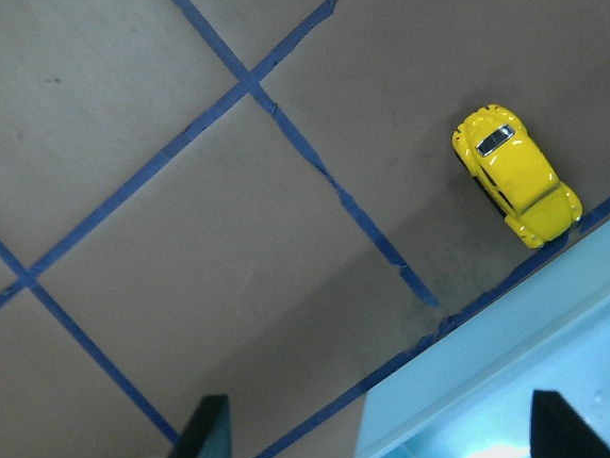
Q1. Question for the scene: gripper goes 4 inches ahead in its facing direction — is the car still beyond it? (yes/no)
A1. Yes.

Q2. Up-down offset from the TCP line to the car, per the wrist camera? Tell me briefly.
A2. Nudge it 3.8 inches up.

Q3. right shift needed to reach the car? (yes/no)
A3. Yes.

